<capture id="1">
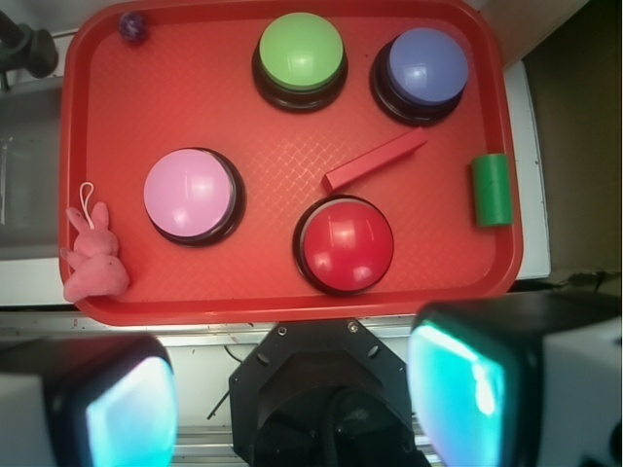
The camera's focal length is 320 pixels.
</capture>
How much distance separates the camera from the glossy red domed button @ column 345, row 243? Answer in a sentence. In camera coordinates, the glossy red domed button @ column 345, row 243 has a depth of 25.4 cm.
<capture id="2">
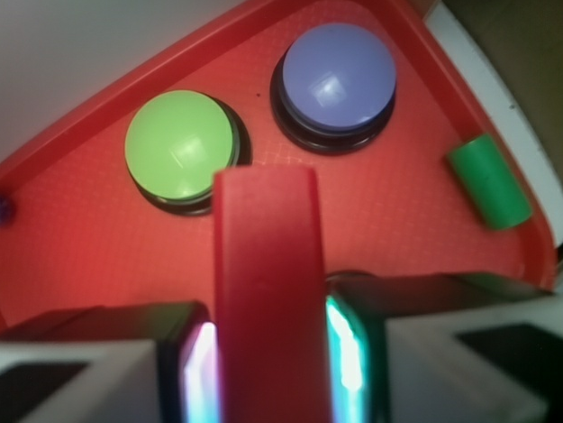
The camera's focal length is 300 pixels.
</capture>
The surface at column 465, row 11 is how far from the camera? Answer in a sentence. Seen from the camera, the surface at column 465, row 11 lies at a depth of 21.6 cm.
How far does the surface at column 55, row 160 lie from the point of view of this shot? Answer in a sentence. Seen from the camera, the surface at column 55, row 160 lies at a depth of 21.6 cm.
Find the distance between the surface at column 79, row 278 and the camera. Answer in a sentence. From where the picture was taken, the surface at column 79, row 278 is about 21.3 cm away.
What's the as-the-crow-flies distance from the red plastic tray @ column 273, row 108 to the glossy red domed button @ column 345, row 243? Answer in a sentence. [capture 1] The distance separating the red plastic tray @ column 273, row 108 and the glossy red domed button @ column 345, row 243 is roughly 14.4 cm.
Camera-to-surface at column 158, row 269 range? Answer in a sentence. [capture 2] The depth of the surface at column 158, row 269 is 21.3 cm.
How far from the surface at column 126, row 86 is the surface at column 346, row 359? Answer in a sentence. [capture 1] Going straight from the surface at column 346, row 359 to the surface at column 126, row 86 covers 31.6 cm.
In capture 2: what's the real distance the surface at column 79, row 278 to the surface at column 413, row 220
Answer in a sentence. Between the surface at column 79, row 278 and the surface at column 413, row 220, the distance is 25.1 cm.
